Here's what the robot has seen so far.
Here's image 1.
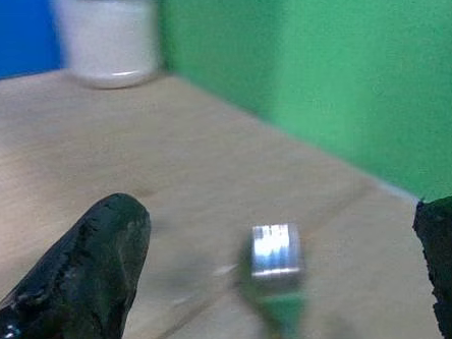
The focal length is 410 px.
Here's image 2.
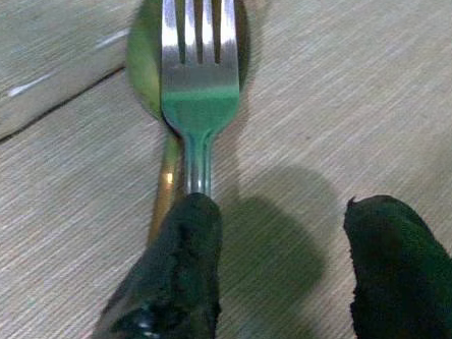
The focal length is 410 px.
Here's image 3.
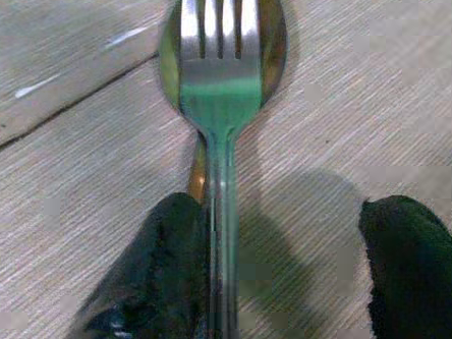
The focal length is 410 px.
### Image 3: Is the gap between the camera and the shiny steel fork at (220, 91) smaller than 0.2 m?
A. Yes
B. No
A. Yes

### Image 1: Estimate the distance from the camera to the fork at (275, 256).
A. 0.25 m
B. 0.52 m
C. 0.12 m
A. 0.25 m

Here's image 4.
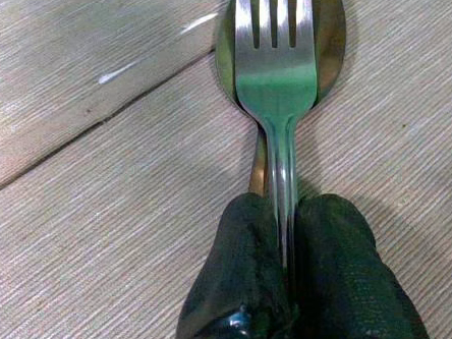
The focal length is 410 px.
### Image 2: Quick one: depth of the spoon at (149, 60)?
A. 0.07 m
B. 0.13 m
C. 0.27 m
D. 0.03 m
B. 0.13 m

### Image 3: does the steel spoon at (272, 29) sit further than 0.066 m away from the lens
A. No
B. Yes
B. Yes

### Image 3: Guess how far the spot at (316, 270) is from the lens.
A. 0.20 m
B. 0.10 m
B. 0.10 m

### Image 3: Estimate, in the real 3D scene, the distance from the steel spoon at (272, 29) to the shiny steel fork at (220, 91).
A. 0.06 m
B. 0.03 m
B. 0.03 m

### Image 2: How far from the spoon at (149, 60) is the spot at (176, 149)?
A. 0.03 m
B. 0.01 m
A. 0.03 m

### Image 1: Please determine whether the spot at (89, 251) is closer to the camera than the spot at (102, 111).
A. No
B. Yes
B. Yes

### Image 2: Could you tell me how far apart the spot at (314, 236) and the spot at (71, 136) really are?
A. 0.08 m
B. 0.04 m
A. 0.08 m

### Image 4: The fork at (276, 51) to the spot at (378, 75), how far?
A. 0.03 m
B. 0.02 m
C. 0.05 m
A. 0.03 m

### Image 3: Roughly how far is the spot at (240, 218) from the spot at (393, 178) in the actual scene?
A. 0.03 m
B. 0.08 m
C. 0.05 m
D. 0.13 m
C. 0.05 m

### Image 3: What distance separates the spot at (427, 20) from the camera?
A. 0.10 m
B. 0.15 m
B. 0.15 m

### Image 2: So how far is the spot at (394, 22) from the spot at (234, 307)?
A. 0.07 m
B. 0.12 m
B. 0.12 m

